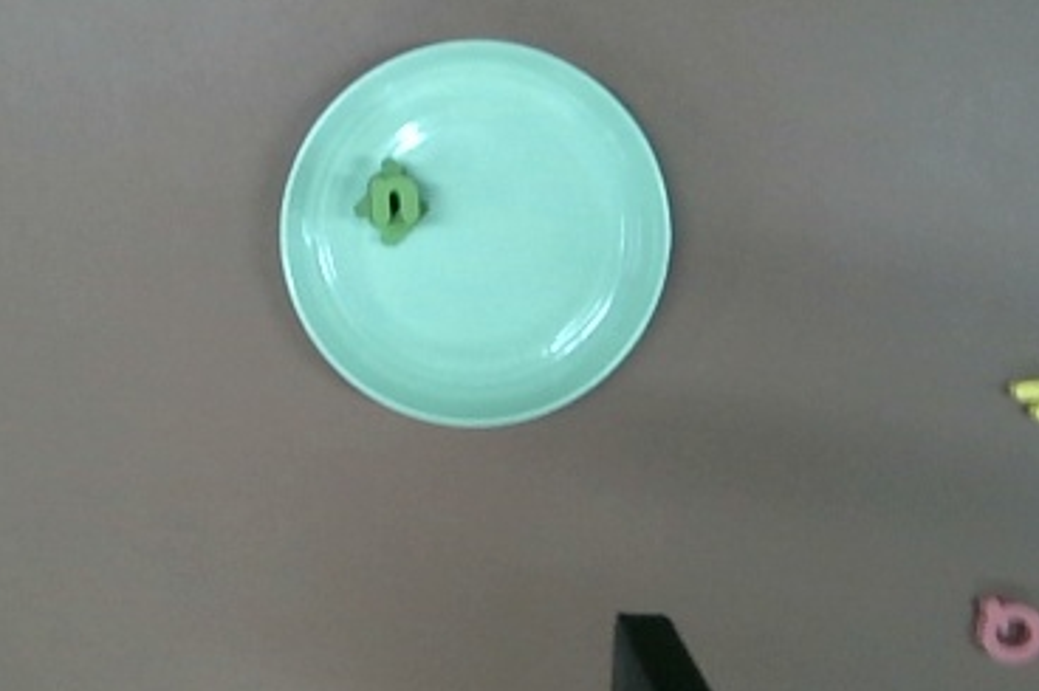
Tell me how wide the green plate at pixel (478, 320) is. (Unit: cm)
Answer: 20.0 cm
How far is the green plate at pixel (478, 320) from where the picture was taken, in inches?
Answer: 23.3 in
